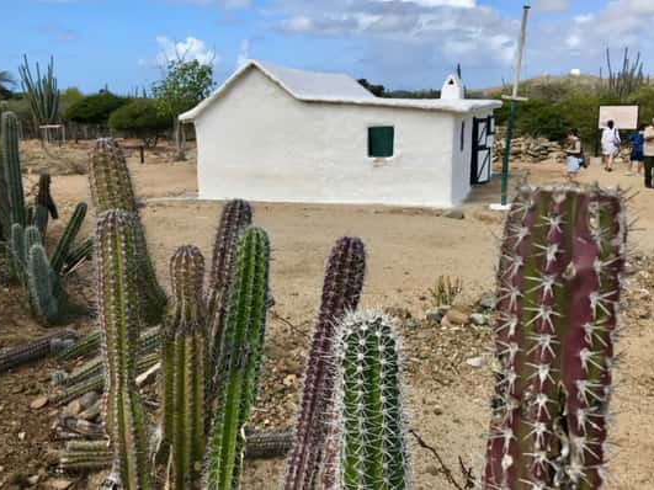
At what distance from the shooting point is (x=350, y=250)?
8.20 feet

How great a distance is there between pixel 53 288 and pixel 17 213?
1.18 meters

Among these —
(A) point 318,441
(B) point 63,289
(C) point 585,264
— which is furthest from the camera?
(B) point 63,289

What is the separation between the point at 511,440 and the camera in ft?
5.09

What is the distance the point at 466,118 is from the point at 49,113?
22.7m

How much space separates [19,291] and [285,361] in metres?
3.07

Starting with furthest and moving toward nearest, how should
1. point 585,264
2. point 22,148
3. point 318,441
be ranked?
point 22,148, point 318,441, point 585,264

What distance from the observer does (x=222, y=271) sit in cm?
297

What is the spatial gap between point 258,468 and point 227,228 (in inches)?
52.0

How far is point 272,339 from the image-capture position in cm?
519

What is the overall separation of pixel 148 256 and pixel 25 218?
10.5 ft

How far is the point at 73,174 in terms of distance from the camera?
20302 millimetres

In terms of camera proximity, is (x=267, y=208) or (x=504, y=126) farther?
(x=504, y=126)

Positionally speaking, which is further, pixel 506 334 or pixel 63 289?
pixel 63 289

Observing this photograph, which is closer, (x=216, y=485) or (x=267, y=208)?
(x=216, y=485)

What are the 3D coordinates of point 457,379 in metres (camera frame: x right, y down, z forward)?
(0.92, 0.95, 4.53)

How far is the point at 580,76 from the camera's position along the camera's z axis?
242 feet

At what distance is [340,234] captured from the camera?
10459mm

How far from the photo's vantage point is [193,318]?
7.94ft

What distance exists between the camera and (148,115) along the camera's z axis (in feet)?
98.5

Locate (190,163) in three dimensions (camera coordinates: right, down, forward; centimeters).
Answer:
(-512, -307, 2439)

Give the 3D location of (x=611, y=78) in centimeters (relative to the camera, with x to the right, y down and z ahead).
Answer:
(1635, -959, 3699)

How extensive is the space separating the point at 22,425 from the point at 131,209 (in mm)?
1533
